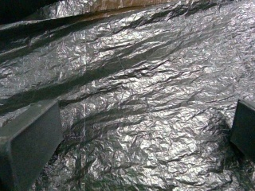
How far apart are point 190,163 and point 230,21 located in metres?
0.12

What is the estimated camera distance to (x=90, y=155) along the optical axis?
93mm

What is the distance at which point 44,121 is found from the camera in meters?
0.07

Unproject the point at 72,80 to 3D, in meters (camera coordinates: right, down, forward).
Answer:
(-0.035, -0.010, 0.113)

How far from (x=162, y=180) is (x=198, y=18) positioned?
4.80 inches

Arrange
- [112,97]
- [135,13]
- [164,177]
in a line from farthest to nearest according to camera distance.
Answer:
1. [135,13]
2. [112,97]
3. [164,177]

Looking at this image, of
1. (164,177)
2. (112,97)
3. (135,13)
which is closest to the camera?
(164,177)

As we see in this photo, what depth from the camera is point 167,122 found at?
0.327 feet

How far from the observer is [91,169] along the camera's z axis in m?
0.09

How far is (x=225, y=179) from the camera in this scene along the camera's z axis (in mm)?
86

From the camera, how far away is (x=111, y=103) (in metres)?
0.11

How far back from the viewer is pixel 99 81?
0.369 ft

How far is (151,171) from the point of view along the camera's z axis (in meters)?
0.09

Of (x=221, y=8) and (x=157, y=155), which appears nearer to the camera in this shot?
(x=157, y=155)

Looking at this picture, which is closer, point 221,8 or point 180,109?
point 180,109

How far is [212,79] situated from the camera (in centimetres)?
11.2

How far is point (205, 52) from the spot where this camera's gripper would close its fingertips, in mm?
59

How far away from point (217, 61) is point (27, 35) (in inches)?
5.50

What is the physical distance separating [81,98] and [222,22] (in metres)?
0.12

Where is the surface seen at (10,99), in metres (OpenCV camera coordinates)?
(-0.073, 0.003, 0.108)

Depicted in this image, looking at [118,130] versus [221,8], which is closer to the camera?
[118,130]

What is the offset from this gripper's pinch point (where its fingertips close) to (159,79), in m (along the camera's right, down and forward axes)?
(0.010, -0.017, 0.000)

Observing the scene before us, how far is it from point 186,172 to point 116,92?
6.0cm

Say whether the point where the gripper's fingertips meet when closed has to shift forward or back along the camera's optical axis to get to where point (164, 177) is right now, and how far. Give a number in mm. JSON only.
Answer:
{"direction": "back", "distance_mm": 25}

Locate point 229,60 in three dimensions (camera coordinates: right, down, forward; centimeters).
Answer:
(7.1, -2.5, 11.8)

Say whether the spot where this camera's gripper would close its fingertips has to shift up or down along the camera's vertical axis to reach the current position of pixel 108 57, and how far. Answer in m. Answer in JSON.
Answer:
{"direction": "up", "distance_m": 0.033}

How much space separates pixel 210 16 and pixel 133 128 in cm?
11.0
